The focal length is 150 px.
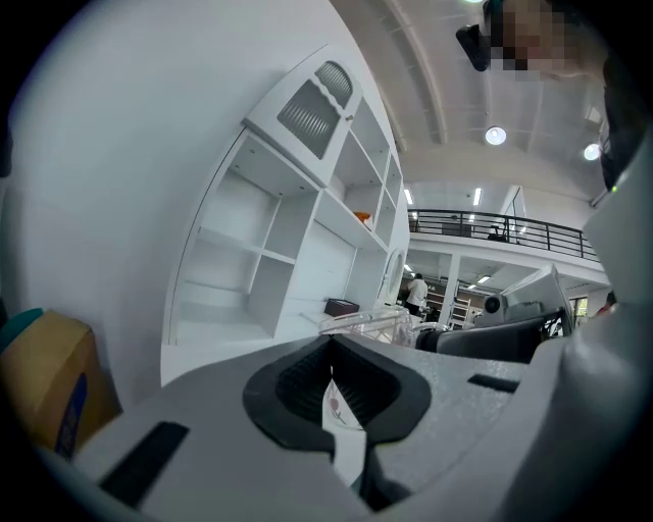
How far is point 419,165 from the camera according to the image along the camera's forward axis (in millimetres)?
3682

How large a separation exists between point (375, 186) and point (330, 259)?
520 mm

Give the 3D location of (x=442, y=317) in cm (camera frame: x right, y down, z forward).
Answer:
(280.8, 141.5, 316.4)

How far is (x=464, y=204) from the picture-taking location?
351.2 centimetres

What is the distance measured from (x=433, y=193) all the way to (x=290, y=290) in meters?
5.32

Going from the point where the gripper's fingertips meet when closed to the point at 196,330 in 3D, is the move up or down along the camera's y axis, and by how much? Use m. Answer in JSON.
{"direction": "down", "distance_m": 0.125}

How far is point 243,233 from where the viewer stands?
538 mm

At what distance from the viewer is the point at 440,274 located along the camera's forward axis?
4.42m

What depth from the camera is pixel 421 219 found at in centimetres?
407.8

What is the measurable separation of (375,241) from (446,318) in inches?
149.27

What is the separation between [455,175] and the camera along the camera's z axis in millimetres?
3232

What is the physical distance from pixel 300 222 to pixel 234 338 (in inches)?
15.34

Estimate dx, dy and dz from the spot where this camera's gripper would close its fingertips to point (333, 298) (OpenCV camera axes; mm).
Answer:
(26, 204, 915)

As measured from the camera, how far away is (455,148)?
2.98 meters

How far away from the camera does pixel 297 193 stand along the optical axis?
1.702ft

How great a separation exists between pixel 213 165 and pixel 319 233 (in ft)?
2.10

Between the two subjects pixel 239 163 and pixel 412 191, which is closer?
pixel 239 163

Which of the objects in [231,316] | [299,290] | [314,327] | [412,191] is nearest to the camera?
[231,316]

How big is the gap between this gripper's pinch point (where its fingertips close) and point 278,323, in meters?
0.38

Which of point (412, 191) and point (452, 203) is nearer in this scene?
point (452, 203)

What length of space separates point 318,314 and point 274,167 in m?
0.78

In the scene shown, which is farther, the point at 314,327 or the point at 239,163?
the point at 314,327

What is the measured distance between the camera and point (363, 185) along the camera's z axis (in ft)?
2.87

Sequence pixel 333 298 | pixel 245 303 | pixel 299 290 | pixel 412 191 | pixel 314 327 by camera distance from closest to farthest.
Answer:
pixel 245 303, pixel 314 327, pixel 299 290, pixel 333 298, pixel 412 191

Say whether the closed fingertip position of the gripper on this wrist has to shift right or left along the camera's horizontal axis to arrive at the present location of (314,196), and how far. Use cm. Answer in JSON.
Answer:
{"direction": "left", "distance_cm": 5.1}

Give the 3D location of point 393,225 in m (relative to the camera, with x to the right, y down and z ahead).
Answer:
(0.458, -0.243, 1.023)

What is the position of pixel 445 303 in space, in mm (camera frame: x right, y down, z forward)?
(2898, 1067, 3209)
